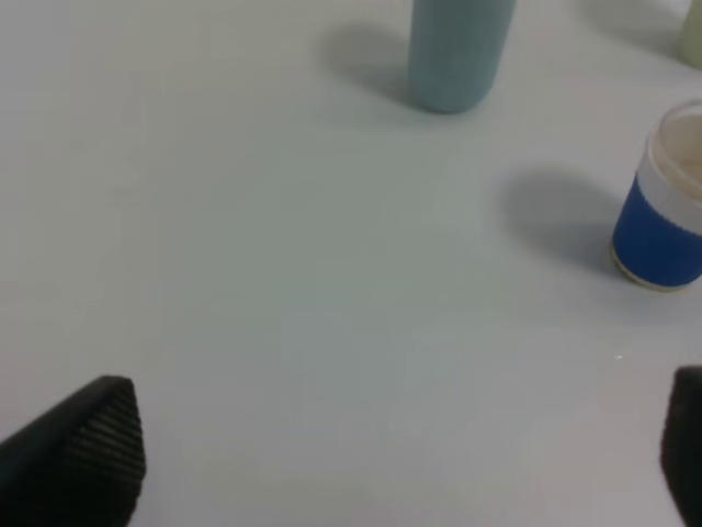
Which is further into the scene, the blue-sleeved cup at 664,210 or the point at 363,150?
The point at 363,150.

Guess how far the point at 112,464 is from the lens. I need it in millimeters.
114 millimeters.

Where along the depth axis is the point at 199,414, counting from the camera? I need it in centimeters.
31.8 centimeters.

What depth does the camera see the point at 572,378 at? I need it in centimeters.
33.9 centimeters.

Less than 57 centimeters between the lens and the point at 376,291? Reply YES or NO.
YES.

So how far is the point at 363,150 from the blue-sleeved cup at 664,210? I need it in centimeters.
19.0 centimeters.

